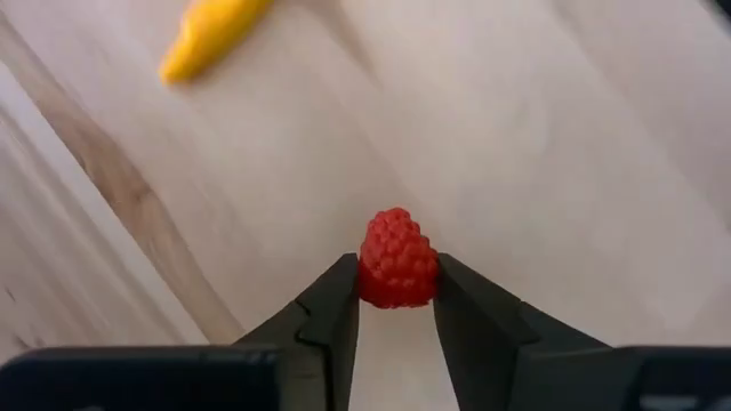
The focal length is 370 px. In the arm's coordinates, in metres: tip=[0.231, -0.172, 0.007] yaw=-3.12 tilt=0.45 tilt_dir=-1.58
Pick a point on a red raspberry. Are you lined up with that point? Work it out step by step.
Red raspberry: pixel (396, 263)
Spot straight below the gripper: (401, 273)
Offset right in the picture ~ -0.003 m
Offset up in the picture ~ 0.003 m
Picture right, in the arm's axes = (cos(yaw), sin(yaw)) = (cos(-3.12), sin(-3.12)) = (-1.000, -0.022)
Picture up, in the arm's axes = (-sin(yaw), cos(yaw)) = (0.022, -1.000)
Move = offset right * picture right + offset up * picture up = -0.003 * (-1.000, -0.022) + 0.003 * (0.022, -1.000) = (0.003, -0.003) m
Goal = tip + move = (0.231, -0.172) + (0.003, -0.003) = (0.234, -0.175) m
Length of the move = sqrt(0.003**2 + (-0.003)**2) = 0.004 m
Lined up (within 0.02 m)? 0.004 < 0.02, so yes
